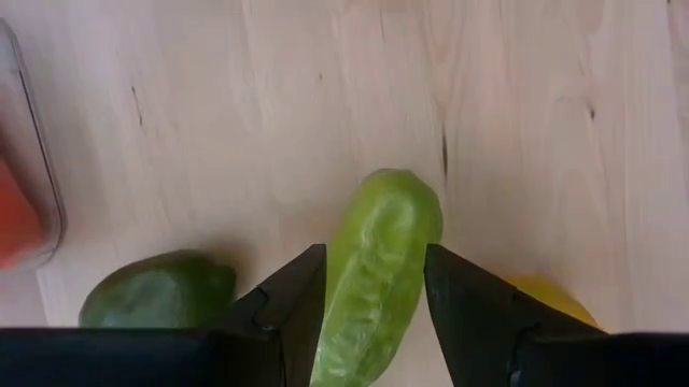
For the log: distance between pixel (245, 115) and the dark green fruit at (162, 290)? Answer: The distance is about 10 cm.
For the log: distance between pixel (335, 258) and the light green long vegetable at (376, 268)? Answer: The distance is about 2 cm.
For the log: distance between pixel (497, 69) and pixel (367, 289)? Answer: The distance is about 14 cm.
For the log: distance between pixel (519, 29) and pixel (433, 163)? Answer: The distance is about 9 cm.
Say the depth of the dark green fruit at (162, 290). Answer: Depth: 15 cm.
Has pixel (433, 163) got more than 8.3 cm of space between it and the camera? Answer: yes
